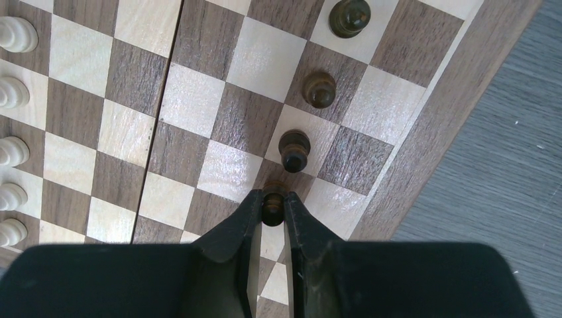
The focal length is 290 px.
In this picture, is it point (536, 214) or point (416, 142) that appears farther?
point (536, 214)

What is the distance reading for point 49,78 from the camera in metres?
0.145

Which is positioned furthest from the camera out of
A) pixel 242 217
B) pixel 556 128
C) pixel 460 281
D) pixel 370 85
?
pixel 556 128

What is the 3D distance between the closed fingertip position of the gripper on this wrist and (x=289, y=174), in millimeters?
16

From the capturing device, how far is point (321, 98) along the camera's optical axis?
0.366 ft

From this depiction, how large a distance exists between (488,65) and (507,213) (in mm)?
106

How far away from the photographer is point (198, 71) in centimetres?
13.7

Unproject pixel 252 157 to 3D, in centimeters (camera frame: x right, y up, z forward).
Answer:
(-1.3, 0.3, 15.1)

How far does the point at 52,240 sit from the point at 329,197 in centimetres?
17.8

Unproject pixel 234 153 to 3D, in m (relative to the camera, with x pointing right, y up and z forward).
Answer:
(-0.022, 0.005, 0.151)

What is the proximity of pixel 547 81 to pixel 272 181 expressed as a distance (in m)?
0.155

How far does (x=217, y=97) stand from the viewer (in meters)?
0.141

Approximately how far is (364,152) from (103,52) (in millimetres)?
138

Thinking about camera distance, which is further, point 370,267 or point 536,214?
point 536,214

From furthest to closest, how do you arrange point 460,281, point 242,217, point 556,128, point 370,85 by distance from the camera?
point 556,128 → point 370,85 → point 242,217 → point 460,281

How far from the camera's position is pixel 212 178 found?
15.8 centimetres

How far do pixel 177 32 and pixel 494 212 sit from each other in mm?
211

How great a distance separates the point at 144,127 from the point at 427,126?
143 millimetres

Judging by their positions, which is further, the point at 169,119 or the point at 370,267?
the point at 169,119

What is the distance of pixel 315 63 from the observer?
0.132 metres

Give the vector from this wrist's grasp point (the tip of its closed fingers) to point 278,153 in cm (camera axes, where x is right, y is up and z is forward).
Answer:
(0.4, 2.3, 0.0)

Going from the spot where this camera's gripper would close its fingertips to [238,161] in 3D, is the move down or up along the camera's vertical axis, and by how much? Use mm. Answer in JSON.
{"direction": "up", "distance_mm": 19}

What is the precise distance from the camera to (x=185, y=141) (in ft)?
0.495

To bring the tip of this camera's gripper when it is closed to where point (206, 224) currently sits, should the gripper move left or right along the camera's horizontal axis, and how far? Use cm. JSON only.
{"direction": "left", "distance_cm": 3.9}

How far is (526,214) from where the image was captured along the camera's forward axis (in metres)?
0.179

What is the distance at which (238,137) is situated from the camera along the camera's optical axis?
148mm

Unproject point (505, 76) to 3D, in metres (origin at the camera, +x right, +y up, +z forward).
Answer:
(0.122, 0.046, 0.151)
